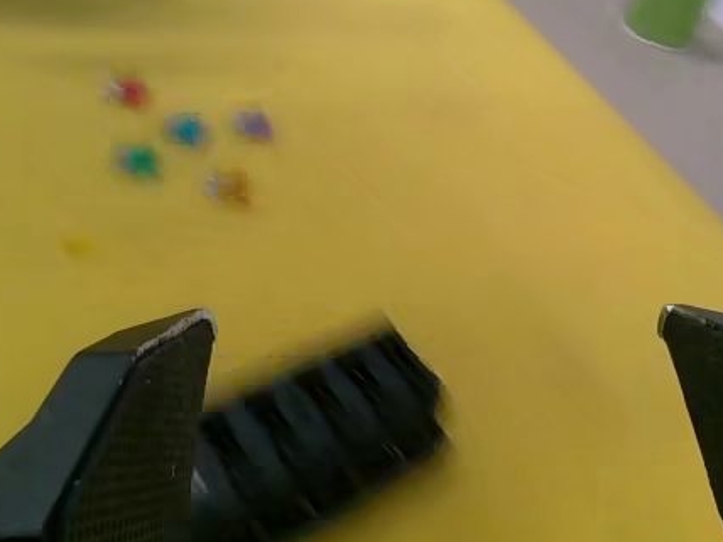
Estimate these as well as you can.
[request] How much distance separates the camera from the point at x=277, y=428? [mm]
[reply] Depth: 187 mm.
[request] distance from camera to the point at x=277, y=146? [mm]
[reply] Approximately 320 mm.
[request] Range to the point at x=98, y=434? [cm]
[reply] 6.5 cm from the camera.
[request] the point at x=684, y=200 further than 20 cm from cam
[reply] Yes.
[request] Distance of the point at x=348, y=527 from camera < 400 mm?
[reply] Yes.
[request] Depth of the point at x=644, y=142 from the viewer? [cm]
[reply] 40.5 cm, roughly.
